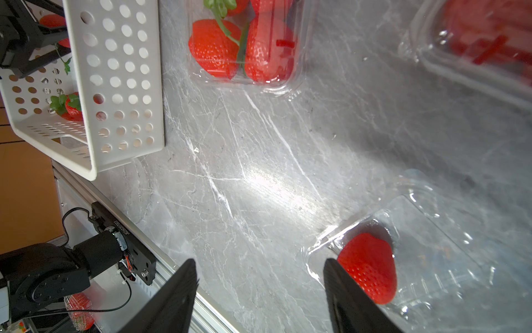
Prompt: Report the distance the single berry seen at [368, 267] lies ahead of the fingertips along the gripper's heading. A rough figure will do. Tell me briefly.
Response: About 2 cm.

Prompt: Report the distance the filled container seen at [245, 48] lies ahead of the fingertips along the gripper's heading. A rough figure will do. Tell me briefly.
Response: About 8 cm.

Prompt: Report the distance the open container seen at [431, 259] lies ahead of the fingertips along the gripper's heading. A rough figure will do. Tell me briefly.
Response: About 3 cm.

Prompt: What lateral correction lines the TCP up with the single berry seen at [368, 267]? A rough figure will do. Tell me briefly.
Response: 7 cm right, roughly.

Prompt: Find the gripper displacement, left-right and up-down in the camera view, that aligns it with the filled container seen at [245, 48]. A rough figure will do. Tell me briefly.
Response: 1 cm left and 10 cm up, roughly.

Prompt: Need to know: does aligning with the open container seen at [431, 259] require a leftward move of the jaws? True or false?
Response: False

